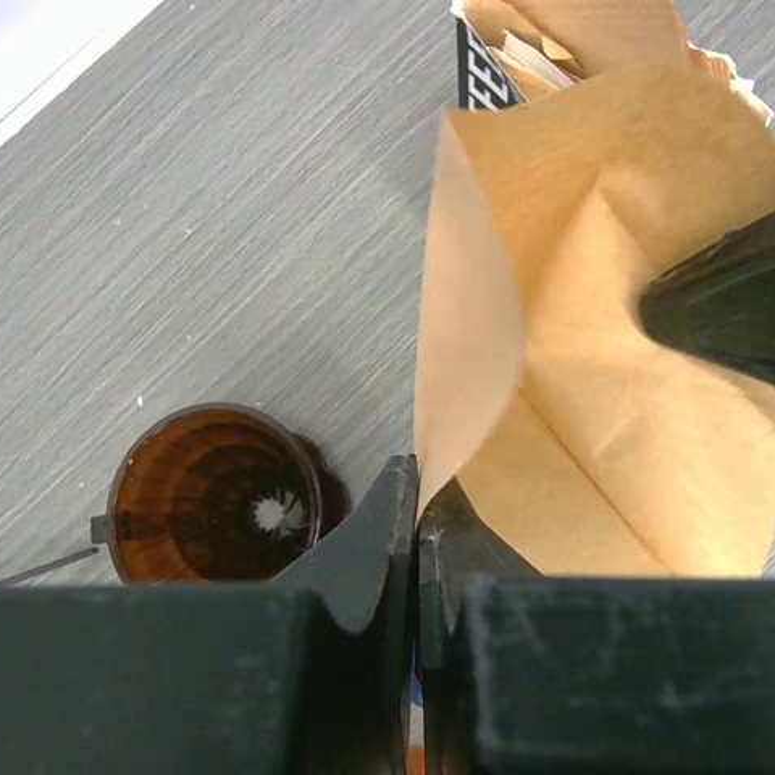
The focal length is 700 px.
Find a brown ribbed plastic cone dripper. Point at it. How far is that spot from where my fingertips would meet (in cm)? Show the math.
Where the fingertips would meet: pixel (415, 475), depth ≈ 14.9 cm
Brown ribbed plastic cone dripper: pixel (225, 499), depth ≈ 38.9 cm
Forward = object depth − fingertip depth = 38.9 − 14.9 = 24.0 cm
Right of the fingertips ≈ -11.0 cm
Down from the fingertips ≈ 4.2 cm
Total distance = √(forward² + right² + down²) = √(24.0² + (-11.0)² + 4.2²) = 26.7 cm
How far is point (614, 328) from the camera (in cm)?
14.3
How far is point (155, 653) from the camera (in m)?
0.032
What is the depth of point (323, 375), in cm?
41.8
